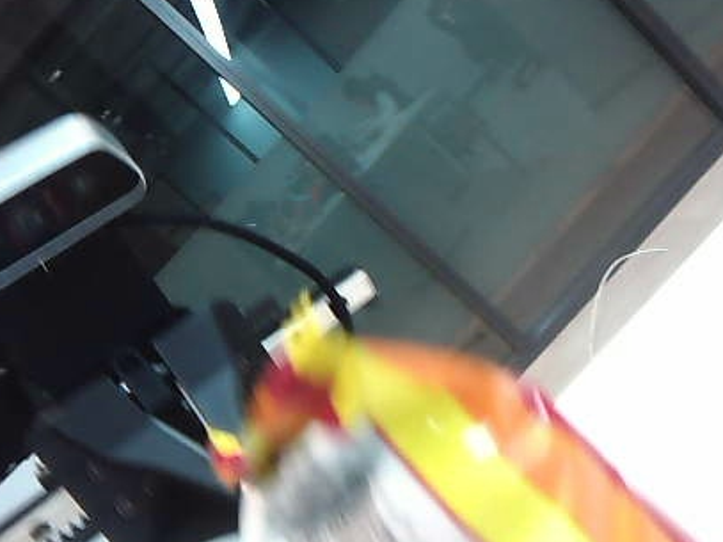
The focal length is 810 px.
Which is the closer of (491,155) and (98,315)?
(98,315)

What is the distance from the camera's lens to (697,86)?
2.885 m

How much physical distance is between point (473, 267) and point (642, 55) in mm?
938

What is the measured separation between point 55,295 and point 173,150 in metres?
2.596

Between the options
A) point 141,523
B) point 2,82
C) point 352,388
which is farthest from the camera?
point 2,82

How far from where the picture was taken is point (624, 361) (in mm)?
664

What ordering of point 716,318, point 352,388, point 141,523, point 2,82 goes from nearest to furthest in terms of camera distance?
1. point 352,388
2. point 141,523
3. point 716,318
4. point 2,82

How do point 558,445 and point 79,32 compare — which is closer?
point 558,445

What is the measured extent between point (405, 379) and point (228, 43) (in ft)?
9.215

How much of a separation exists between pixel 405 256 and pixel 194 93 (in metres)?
0.905

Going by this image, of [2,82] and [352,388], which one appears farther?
[2,82]

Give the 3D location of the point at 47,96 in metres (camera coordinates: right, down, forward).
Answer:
(-1.024, -0.564, 2.715)

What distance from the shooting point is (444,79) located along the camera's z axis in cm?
284.1

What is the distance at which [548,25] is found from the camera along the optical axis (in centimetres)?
284.5

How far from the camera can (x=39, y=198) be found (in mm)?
239

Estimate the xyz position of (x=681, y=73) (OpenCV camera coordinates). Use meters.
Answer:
(1.125, -0.691, 2.883)

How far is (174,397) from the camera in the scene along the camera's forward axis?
0.255 metres

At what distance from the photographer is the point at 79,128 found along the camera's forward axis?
0.247m

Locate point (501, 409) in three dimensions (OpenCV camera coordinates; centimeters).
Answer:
(2.1, 2.0, 11.7)

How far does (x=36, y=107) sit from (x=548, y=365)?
1.916m

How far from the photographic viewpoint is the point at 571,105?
288.6 cm

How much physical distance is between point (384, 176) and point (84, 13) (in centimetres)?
110.4

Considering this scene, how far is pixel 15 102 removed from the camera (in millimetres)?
2709
